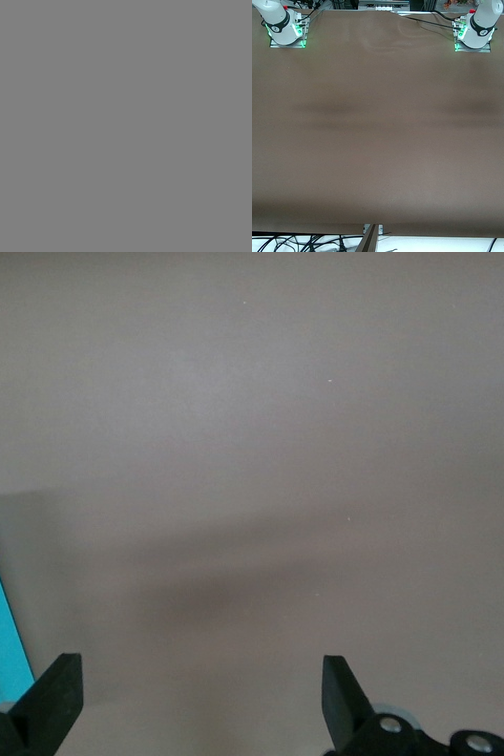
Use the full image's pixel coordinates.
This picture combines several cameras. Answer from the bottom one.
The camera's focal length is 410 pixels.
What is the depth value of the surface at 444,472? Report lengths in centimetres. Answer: Its depth is about 59.5 centimetres.
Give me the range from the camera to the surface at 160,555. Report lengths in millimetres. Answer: It's about 576 millimetres away.
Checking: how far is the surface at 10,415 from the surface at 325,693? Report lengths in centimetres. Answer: Roughly 55.1 centimetres in a straight line.
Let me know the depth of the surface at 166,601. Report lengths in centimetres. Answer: 58.8 centimetres, roughly.
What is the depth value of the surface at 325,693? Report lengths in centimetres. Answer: Roughly 14.7 centimetres from the viewpoint.
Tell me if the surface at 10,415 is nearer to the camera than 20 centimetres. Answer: no
